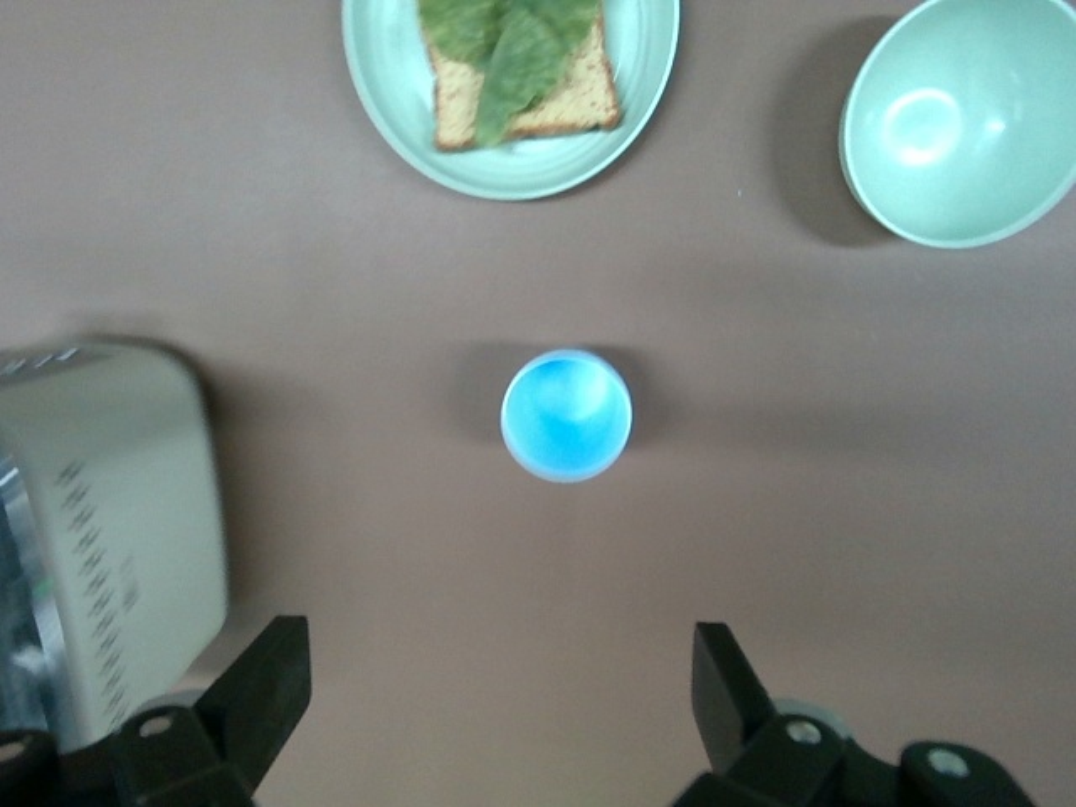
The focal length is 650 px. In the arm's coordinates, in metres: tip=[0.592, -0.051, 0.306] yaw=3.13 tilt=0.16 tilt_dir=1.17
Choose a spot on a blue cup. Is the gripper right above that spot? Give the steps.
Blue cup: pixel (565, 411)
Where the gripper would land: (554, 396)
Error right in the image ~ 0.008 m
Error up in the image ~ -0.011 m
Image right, in the arm's axes = (cos(yaw), sin(yaw)) = (cos(3.13), sin(3.13)) = (-1.000, 0.012)
Image up, in the arm's axes = (-sin(yaw), cos(yaw)) = (-0.012, -1.000)
Move = error right * image right + error up * image up = 0.008 * (-1.000, 0.012) + (-0.011) * (-0.012, -1.000) = (-0.008, 0.011) m
New position = tip + move = (0.592, -0.051) + (-0.008, 0.011) = (0.584, -0.040) m
Length of the move = sqrt((-0.008)**2 + 0.011**2) = 0.014 m
Lined up (within 0.02 m)? 0.014 < 0.02, so yes
